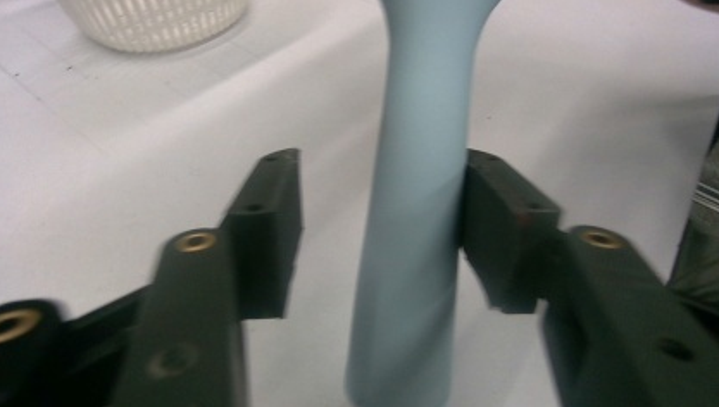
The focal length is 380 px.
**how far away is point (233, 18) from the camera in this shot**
about 28cm

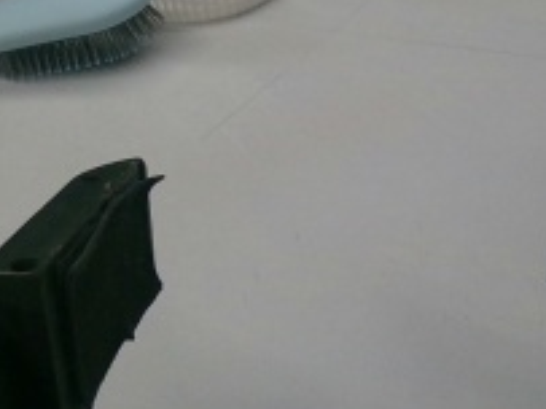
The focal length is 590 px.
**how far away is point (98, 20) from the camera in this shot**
about 32cm

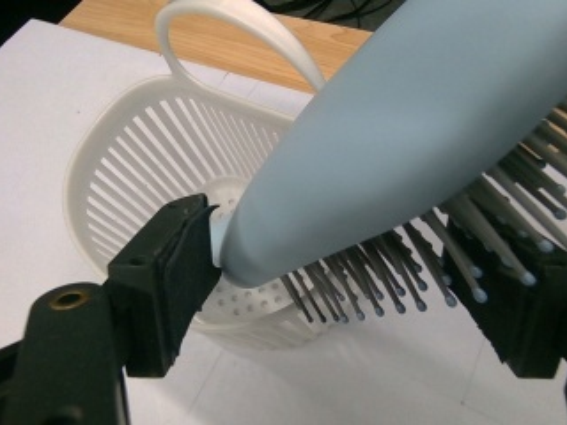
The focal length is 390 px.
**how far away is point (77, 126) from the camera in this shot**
about 33cm

